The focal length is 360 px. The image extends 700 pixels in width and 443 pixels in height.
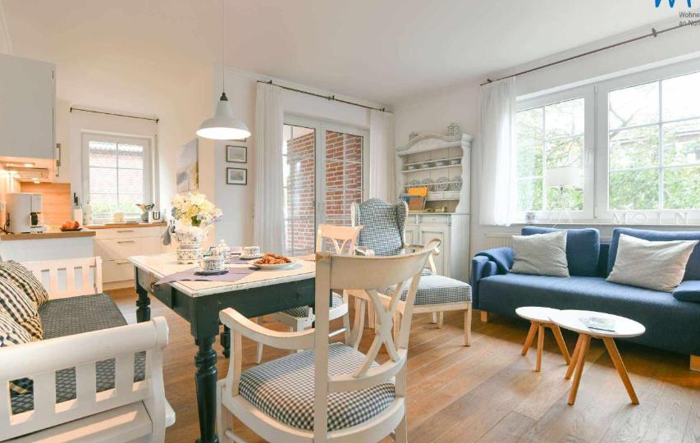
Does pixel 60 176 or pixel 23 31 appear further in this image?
pixel 60 176

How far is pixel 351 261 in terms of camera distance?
2.99 ft

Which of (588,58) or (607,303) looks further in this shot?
(588,58)

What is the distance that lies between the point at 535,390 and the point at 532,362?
443mm

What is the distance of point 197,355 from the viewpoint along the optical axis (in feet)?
4.34

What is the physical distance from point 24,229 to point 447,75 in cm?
464

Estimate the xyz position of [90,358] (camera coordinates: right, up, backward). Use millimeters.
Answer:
(-612, -322, -798)

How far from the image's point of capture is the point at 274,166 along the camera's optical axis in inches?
167

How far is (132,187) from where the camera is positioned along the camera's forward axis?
17.9 feet

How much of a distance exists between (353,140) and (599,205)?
3.11 m

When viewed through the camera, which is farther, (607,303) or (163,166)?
(163,166)

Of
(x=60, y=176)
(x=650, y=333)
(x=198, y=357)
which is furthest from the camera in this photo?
(x=60, y=176)

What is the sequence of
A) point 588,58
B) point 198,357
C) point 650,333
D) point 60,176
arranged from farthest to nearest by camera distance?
point 60,176
point 588,58
point 650,333
point 198,357

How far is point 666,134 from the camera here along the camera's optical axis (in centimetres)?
351

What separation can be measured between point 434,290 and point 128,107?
16.6ft

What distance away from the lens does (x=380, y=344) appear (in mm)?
1110

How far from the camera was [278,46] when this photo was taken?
357cm

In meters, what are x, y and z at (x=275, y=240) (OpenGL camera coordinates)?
(-0.91, -0.23, -4.29)

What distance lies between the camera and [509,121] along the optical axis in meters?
4.25

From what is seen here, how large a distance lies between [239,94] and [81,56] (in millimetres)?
1610

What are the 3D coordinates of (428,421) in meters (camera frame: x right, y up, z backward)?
(0.38, -0.99, -1.80)

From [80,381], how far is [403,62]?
4.11 m

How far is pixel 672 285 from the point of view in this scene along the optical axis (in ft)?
9.25
